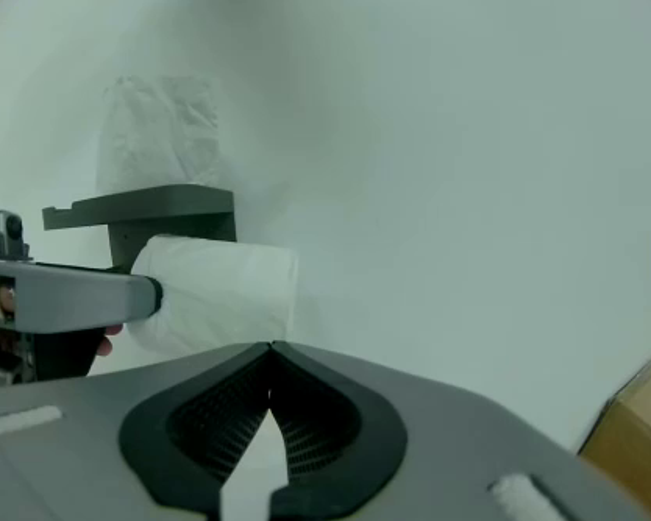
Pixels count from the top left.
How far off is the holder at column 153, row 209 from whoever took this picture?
Its depth is about 11.9 centimeters.
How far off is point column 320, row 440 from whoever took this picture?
Its depth is about 7.6 centimeters.
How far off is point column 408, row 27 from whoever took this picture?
Its depth is about 18.1 centimeters.
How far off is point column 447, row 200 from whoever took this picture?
Its depth is about 22.2 centimeters.
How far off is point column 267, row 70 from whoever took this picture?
Its depth is about 18.0 centimeters.
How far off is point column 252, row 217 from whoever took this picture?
Its depth is about 21.2 centimeters.
